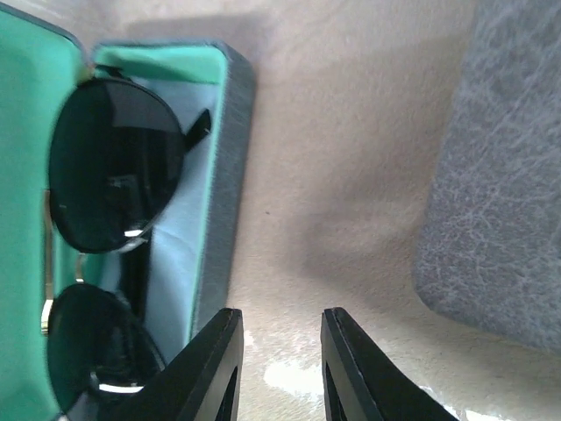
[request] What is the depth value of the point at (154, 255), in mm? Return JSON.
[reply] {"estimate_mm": 141}
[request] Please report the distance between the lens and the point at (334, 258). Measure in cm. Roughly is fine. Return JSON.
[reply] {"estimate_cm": 11}
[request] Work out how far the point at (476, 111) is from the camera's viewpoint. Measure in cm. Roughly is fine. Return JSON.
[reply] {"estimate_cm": 6}
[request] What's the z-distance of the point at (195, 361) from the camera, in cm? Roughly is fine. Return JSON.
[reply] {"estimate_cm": 6}
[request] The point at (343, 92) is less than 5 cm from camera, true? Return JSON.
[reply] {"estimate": false}
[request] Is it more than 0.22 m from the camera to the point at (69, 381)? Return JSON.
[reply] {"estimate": false}
